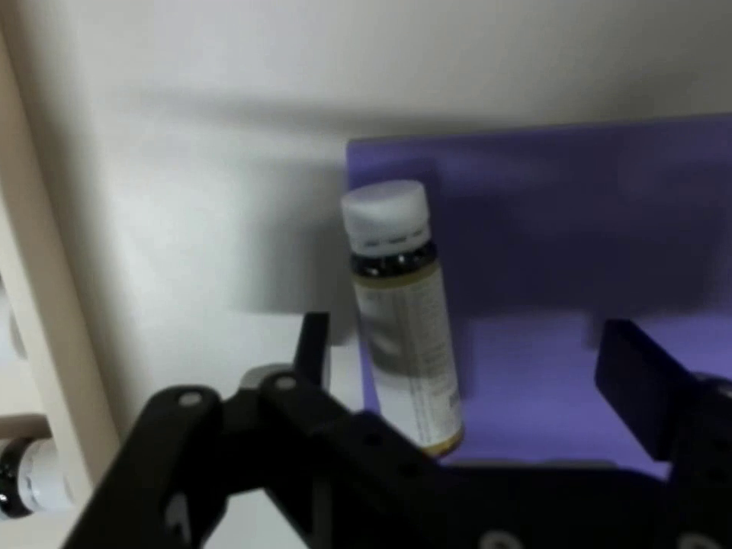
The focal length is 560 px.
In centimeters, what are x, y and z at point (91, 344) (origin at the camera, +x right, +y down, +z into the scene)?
(-8.5, 2.2, 17.3)

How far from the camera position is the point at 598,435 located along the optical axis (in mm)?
192

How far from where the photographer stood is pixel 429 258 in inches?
5.62

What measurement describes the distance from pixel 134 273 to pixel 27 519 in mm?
102

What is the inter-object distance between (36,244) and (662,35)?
0.552ft

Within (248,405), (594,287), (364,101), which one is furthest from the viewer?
(594,287)

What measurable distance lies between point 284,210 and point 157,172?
36 mm

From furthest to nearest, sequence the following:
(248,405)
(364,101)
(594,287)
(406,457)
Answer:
(594,287) > (364,101) > (248,405) > (406,457)

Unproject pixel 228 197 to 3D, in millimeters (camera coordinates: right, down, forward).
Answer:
(-39, -22, 157)

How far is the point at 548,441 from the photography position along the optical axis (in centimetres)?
19.2

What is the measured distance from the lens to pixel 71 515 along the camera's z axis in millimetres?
193

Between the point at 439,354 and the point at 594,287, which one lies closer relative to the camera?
the point at 439,354

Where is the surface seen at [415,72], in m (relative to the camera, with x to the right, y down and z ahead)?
(0.013, -0.053, 0.145)

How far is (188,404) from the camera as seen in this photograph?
10.8cm

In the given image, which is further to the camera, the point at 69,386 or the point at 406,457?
the point at 69,386

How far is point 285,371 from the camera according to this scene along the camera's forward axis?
0.395 feet

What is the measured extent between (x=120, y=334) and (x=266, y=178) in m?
0.068

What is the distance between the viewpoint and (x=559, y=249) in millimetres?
165

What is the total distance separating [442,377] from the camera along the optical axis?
0.152 m

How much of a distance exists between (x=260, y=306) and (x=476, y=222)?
0.227ft

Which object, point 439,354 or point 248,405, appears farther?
point 439,354

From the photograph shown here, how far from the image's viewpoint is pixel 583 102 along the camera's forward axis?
150 mm

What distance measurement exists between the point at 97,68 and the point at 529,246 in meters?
0.126
